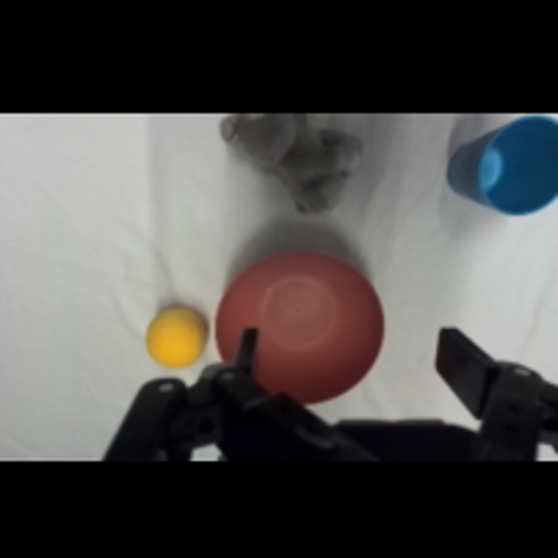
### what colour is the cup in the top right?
blue

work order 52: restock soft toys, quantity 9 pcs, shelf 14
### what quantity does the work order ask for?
9 pcs

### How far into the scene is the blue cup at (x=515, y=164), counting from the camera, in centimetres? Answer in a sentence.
The photo places the blue cup at (x=515, y=164) at a depth of 33.1 centimetres.

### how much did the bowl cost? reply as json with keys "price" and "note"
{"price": null, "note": "can't tell the price from a photo"}

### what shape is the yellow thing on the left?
round, like a ball

